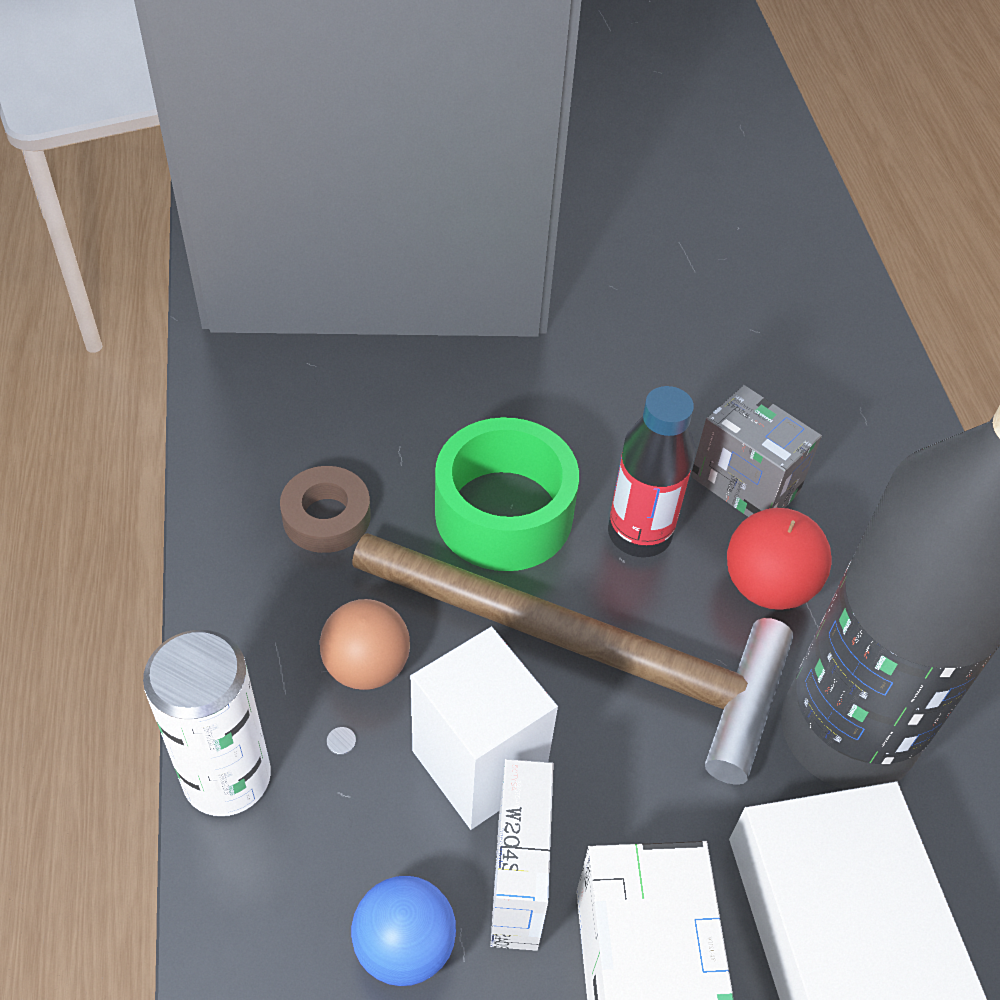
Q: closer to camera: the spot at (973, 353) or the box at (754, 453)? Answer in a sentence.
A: The box at (754, 453) is nearer the lens.
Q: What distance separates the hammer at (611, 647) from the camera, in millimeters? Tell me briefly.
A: Maybe 793 millimetres.
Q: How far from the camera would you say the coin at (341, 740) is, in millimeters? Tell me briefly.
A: 769 millimetres or so.
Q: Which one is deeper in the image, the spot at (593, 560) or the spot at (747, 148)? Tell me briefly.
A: The spot at (747, 148).
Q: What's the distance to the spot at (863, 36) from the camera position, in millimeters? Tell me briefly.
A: About 2912 millimetres from the camera.
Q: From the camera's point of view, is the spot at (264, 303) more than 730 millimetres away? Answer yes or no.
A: Yes.
